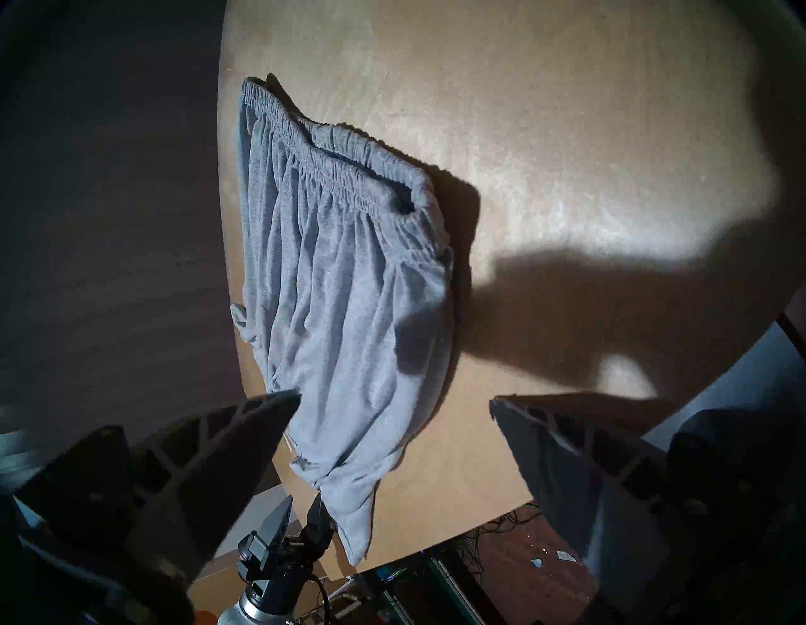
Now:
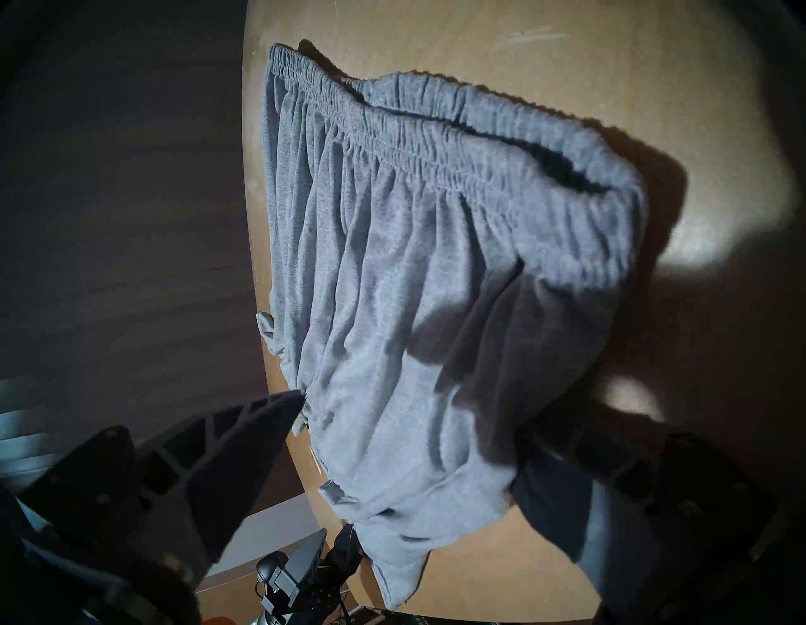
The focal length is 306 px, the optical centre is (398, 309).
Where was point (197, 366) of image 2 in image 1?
[173, 358]
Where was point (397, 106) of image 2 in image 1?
[332, 149]
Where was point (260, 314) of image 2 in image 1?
[233, 306]
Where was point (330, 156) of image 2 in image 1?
[290, 177]
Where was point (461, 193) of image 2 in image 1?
[367, 213]
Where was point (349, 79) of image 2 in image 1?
[303, 119]
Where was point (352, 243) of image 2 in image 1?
[306, 244]
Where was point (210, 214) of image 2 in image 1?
[186, 208]
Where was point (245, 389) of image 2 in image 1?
[220, 378]
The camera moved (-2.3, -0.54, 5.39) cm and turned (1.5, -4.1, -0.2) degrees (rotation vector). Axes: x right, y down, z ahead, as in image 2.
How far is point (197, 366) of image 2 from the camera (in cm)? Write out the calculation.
Same point in image 1: (173, 358)
Lens distortion: too large to triangulate
Depth by eye ~ 136.6 cm
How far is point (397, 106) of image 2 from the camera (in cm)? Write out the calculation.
Same point in image 1: (332, 149)
Lens distortion: too large to triangulate
Depth by eye ~ 11.1 cm
